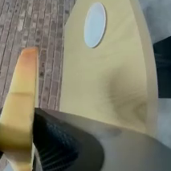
Estimate the true distance between the bread at (20, 107) and the plate at (95, 24). Measure in cm. roughly 40.5 cm
Depth estimate for the plate at (95, 24), please. Measure in cm. That's 41.3 cm.
So how far is the surface at (103, 94) from the surface at (127, 50)? Measure in cm. My estimate is 14.0 cm.
Compare the depth of the bread at (20, 107) and the surface at (49, 10). Which is farther? I'd go with the surface at (49, 10).
